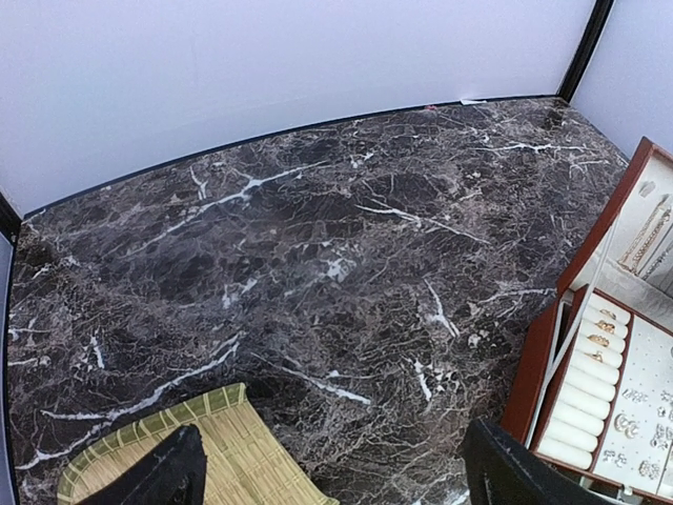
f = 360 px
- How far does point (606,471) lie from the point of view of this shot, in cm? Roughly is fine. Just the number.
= 19
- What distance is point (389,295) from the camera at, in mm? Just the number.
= 362
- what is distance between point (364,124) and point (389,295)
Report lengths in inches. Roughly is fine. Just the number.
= 12
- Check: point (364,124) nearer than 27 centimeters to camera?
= Nope.
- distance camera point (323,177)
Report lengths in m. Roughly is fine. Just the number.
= 0.46
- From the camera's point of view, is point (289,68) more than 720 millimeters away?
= Nope.
